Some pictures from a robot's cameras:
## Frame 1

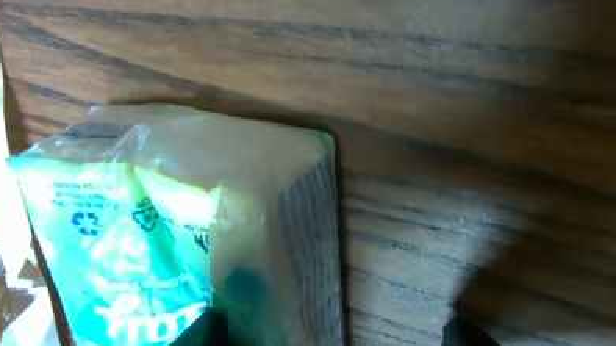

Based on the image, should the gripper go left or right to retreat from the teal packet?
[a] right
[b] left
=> a
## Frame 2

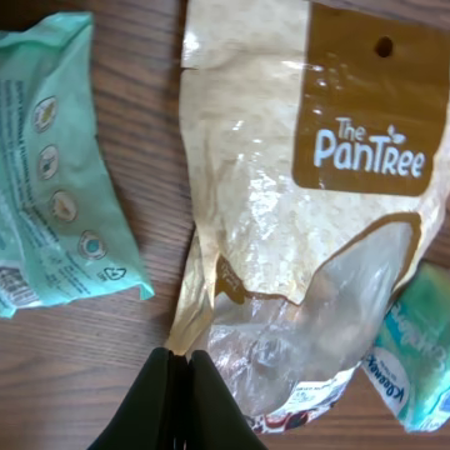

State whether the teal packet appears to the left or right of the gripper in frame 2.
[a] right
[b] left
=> a
